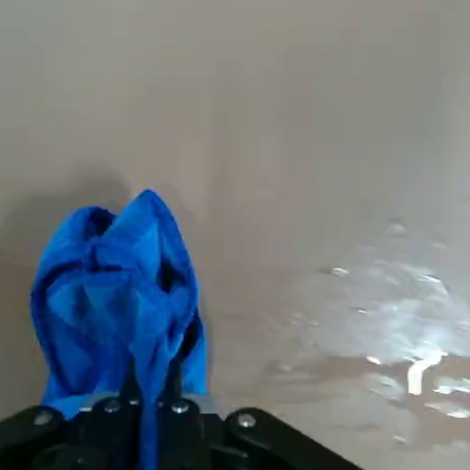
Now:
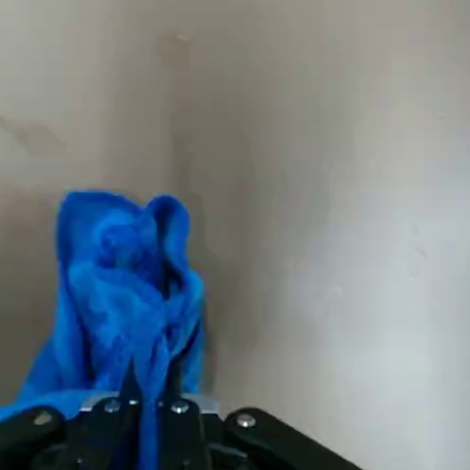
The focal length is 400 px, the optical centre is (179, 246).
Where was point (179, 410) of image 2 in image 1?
on the gripper
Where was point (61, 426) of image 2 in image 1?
on the gripper
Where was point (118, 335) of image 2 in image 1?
moved
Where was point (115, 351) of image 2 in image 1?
moved
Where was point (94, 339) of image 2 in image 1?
moved
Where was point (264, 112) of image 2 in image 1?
out of view
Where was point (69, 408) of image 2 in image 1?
on the gripper
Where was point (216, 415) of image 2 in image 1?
on the gripper
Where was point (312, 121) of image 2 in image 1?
out of view
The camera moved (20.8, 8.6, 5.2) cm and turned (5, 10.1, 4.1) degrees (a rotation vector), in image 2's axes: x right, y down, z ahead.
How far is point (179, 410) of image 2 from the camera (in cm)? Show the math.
In image 1: it moves with the camera, so can't triangulate
Depth: about 10.7 cm
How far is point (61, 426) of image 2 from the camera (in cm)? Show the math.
In image 1: it moves with the camera, so can't triangulate
Depth: about 10.3 cm
